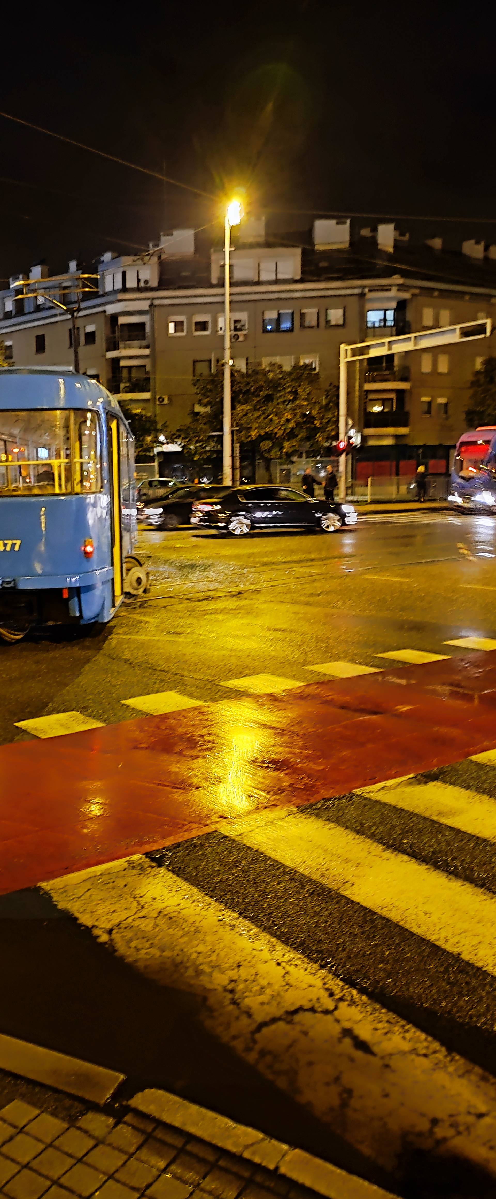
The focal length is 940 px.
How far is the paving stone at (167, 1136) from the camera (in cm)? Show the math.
Edges: (155, 1128), (184, 1143)
Actual size ≈ 9.4 cm
Apparent size = √((184 − 155)² + (1143 − 1128)²) = 33 px
Distance = focal length × actual size / apparent size = 940 × 9.4 / 33 = 267.8 cm
